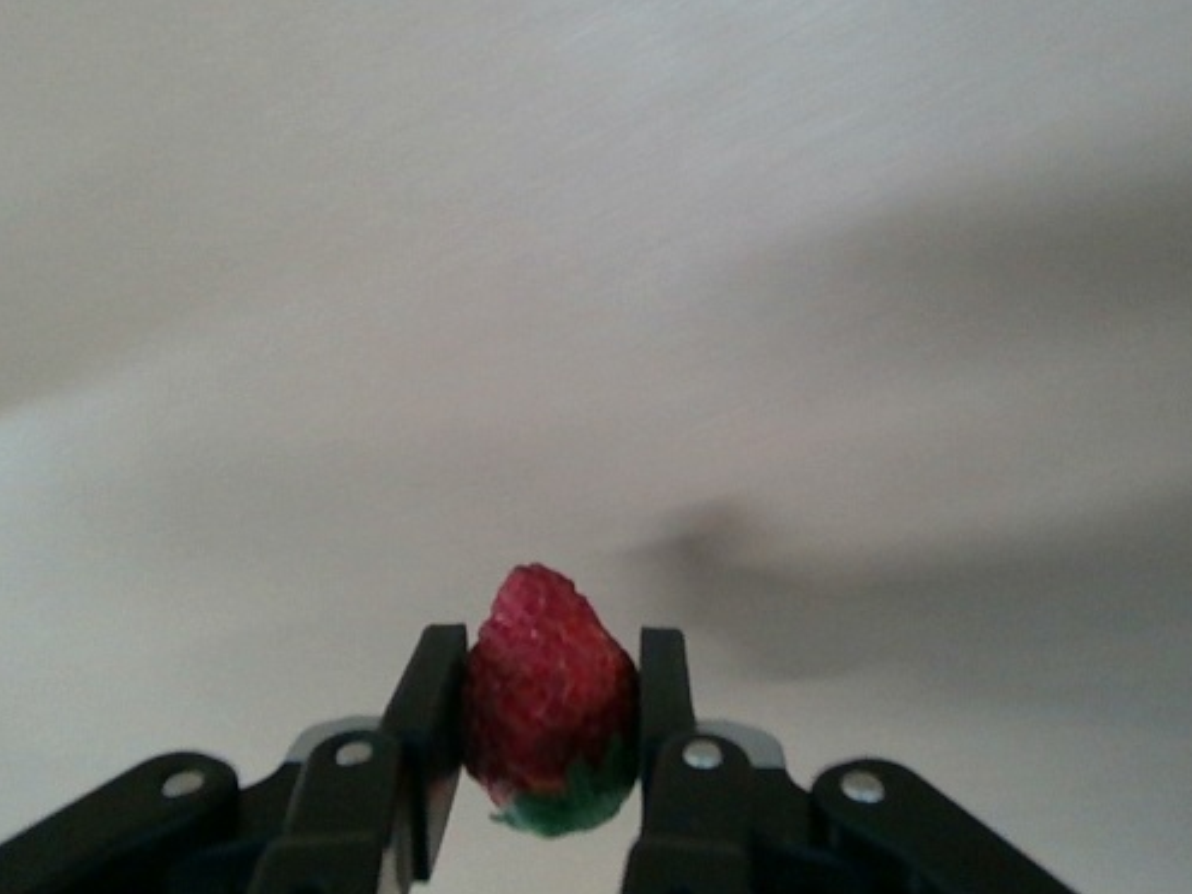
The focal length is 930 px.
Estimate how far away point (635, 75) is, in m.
0.176
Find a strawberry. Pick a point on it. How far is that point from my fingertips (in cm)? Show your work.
Where the fingertips would meet: at (557, 683), depth ≈ 16.4 cm
Strawberry: at (551, 683), depth ≈ 13.8 cm
Ahead = object depth - fingertip depth = 13.8 - 16.4 = -2.6 cm
Right of the fingertips ≈ 0.1 cm
Down from the fingertips ≈ -0.9 cm
Distance = sqrt(ahead^2 + right^2 + down^2) = sqrt((-2.6)^2 + 0.1^2 + (-0.9)^2) = 2.8 cm
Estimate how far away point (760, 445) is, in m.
0.185
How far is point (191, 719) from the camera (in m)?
0.269
